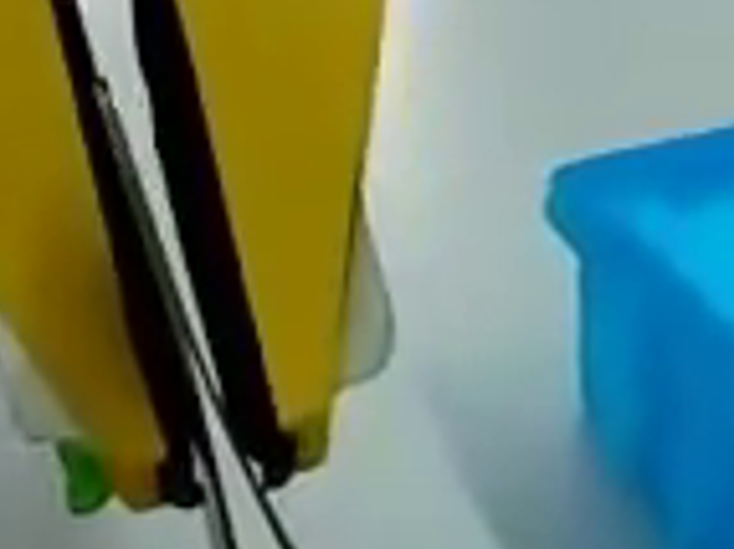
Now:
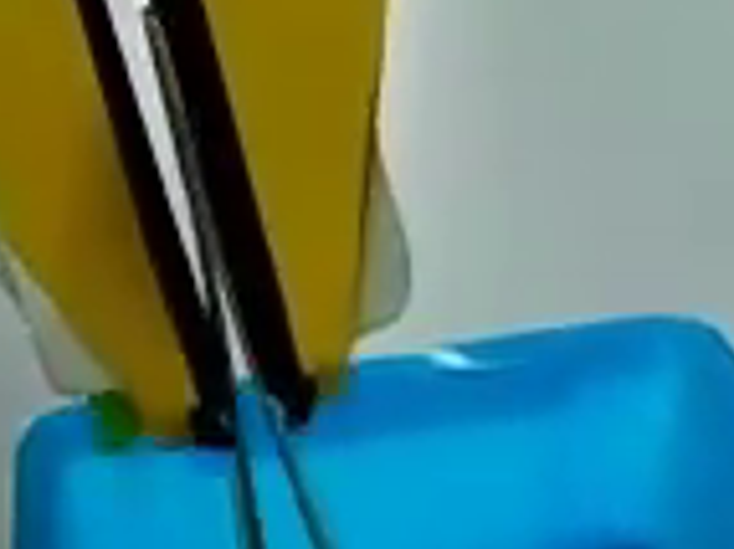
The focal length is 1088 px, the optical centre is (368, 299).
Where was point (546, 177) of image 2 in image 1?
out of view
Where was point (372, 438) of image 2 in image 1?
out of view
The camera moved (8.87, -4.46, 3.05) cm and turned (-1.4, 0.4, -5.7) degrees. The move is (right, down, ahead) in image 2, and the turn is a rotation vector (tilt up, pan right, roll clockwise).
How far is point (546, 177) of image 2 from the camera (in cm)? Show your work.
In image 1: out of view, so can't triangulate
Depth: about 34.7 cm
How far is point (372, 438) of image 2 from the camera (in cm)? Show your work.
In image 1: out of view, so can't triangulate
Depth: about 18.3 cm
